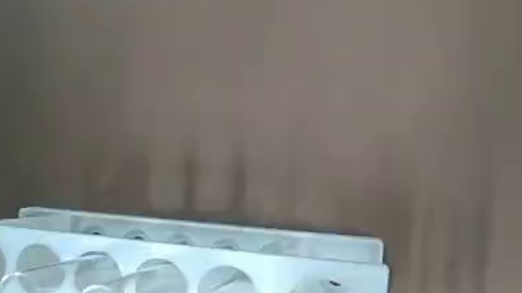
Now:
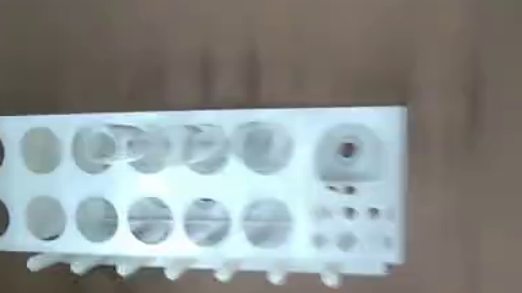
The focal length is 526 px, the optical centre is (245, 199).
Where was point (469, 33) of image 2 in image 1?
[481, 161]
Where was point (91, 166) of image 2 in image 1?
[35, 289]
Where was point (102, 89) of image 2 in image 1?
[79, 179]
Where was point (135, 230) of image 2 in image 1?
out of view
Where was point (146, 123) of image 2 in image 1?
[98, 250]
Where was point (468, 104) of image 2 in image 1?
[475, 240]
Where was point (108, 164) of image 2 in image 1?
[54, 288]
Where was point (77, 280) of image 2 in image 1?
out of view
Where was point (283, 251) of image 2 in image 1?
out of view
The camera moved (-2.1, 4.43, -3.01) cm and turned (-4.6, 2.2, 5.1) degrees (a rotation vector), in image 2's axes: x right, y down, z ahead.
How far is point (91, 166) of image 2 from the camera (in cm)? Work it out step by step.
Match in image 1: (35, 289)
Lens distortion: small
Without the rotation = (35, 289) rotated by (4.6, -2.2, -5.1) degrees = (21, 266)
Parallax in y = 266 - 166 = 100 px
Pixels from centre = 266 - 199 = 67 px
Depth = (focal length * move down - pixels from centre * move ahead) / parallax = (526 * 4.43 - 67 * (-3.01)) / 100 = (2330.18 - (-201.67)) / 100 = 2531.85 / 100 = 25.3 cm
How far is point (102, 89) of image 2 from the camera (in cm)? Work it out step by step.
Match in image 1: (79, 179)
Lens distortion: small
Without the rotation = (79, 179) rotated by (4.6, -2.2, -5.1) degrees = (53, 152)
Parallax in y = 152 - 89 = 63 px
Pixels from centre = 152 - 199 = -47 px
Depth = (focal length * move down - pixels from centre * move ahead) / parallax = (526 * 4.43 - (-47) * (-3.01)) / 63 = (2330.18 - 141.47) / 63 = 2188.71 / 63 = 34.7 cm
